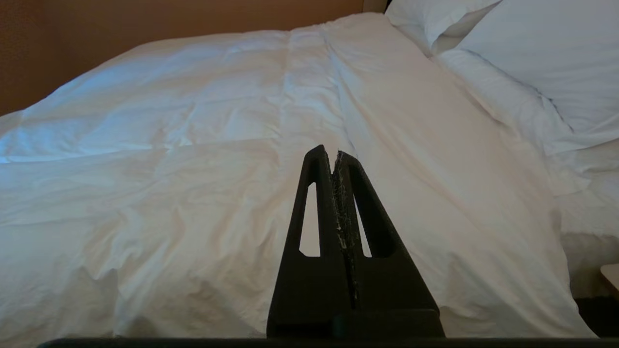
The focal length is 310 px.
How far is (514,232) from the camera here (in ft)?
1.825

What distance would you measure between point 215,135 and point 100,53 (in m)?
2.168

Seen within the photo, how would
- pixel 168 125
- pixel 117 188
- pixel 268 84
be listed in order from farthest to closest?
pixel 268 84
pixel 168 125
pixel 117 188

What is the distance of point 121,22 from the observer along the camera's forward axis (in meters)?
2.315

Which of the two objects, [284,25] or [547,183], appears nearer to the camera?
[547,183]

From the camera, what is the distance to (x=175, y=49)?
169.1cm

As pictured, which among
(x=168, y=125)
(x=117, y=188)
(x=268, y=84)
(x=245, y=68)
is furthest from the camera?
(x=245, y=68)

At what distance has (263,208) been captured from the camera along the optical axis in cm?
66.5

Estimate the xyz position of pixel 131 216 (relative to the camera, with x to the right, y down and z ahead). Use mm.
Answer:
(-376, 90, 664)

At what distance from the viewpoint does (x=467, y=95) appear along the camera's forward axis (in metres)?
0.930

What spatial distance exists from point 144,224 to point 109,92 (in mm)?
906

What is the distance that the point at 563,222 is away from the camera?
64.8cm

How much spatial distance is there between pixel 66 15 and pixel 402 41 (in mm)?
2381

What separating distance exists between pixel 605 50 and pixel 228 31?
7.612 ft

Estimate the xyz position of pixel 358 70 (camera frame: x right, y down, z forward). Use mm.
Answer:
(167, -354, 1082)

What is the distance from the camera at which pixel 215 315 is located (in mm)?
610

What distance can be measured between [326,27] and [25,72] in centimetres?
198.4

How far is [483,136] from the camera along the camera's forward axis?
0.717 meters

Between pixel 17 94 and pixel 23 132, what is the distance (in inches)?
53.82

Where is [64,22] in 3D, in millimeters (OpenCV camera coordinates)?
(-1767, -1096, 2271)

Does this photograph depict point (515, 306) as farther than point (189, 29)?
No

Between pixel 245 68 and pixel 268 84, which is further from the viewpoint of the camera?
pixel 245 68

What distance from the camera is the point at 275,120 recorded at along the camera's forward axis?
3.184ft
